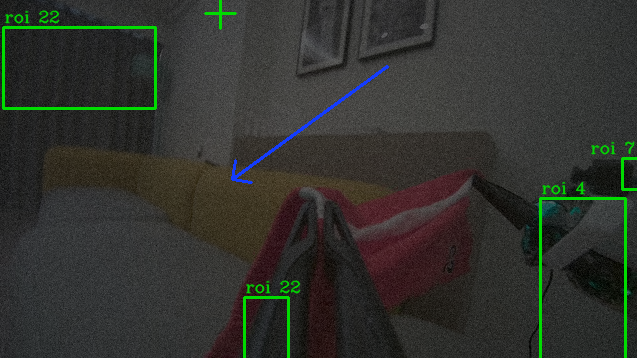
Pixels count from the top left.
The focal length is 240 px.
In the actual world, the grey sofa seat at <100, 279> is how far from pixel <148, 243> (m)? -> 0.295 m
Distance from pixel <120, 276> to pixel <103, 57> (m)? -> 3.110 m
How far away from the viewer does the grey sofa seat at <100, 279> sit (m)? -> 0.578 m
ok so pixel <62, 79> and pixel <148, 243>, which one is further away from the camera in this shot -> pixel <62, 79>
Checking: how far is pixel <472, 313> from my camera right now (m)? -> 0.953 m
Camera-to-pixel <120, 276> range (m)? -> 0.600 m
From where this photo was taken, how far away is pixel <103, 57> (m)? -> 2.511 m
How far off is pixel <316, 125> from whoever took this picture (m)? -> 1.555 m
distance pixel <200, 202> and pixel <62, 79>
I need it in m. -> 2.461 m
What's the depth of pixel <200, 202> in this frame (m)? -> 1.310 m
